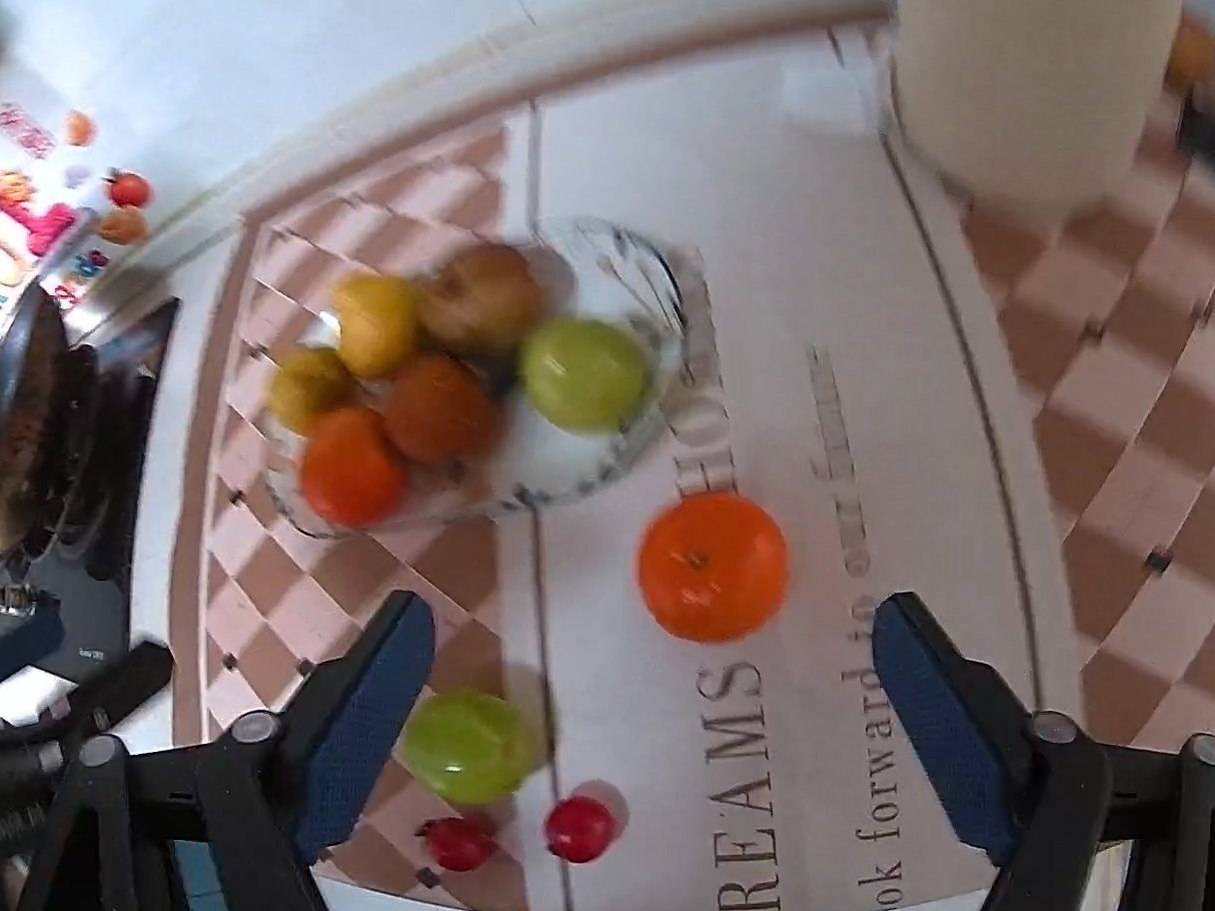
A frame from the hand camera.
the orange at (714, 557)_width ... 59 mm
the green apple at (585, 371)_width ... 56 mm
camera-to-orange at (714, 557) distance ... 229 mm
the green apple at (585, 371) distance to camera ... 258 mm
